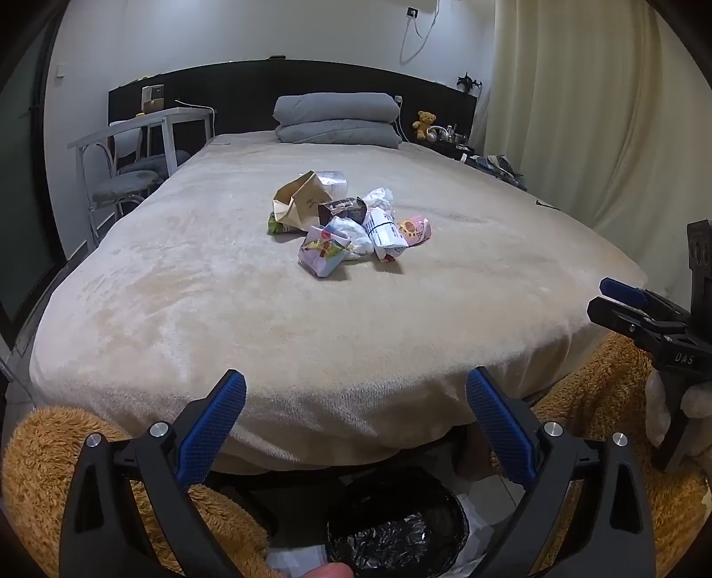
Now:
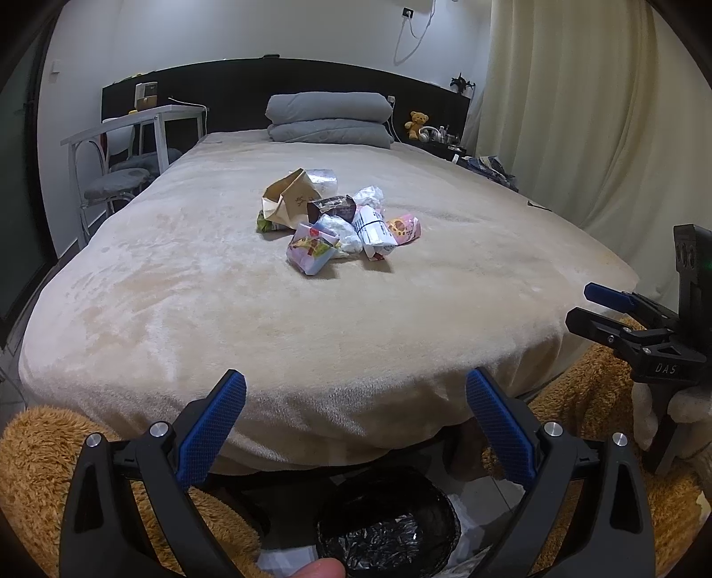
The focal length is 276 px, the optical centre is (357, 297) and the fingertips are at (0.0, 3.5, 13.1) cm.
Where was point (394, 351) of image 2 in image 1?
[405, 352]
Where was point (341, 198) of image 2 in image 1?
[352, 200]
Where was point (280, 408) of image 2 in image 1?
[293, 409]
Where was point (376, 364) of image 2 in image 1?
[387, 365]
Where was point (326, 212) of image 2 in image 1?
[337, 214]
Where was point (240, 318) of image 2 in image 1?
[253, 320]
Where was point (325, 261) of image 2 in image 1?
[336, 263]
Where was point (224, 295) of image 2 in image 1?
[237, 297]
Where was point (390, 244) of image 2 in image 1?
[400, 246]
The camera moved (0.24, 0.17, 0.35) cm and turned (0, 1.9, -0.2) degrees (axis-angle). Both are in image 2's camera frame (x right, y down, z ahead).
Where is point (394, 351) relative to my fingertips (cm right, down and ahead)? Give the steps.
Match in image 1: (405, 352)
Lens distortion: small
Corrected for the turn = (405, 352) rotated by (0, -1.9, 0.2) degrees = (395, 352)
Shift in x = 395 − 394 = 1 px, too small to triangulate
Estimated depth ≈ 23.6 cm
Right of the camera = (x − centre x) × depth ÷ focal length = (394 − 357) × 23.6 ÷ 276 = 3.2 cm
Down from the camera = (y − centre y) × depth ÷ focal length = (351 − 297) × 23.6 ÷ 276 = 4.6 cm
From the fingertips = (right, down, depth) − fingertips = (3.2, 4.6, 23.6) − (0.0, 3.5, 13.1) = (3.2, 1.1, 10.5) cm
Between the fingers? no
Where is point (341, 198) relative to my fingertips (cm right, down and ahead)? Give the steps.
Match in image 1: (352, 200)
Lens distortion: small
Corrected for the turn = (352, 200) rotated by (0, -1.9, 0.2) degrees = (343, 200)
Shift in x = 343 − 341 = 2 px, too small to triangulate
Estimated depth ≈ 34.2 cm
Right of the camera ≈ -2.1 cm
Down from the camera ≈ -12.8 cm
From the fingertips = (right, down, depth) − fingertips = (-2.1, -12.8, 34.2) − (0.0, 3.5, 13.1) = (-2.1, -16.3, 21.1) cm
Between the fingers? no
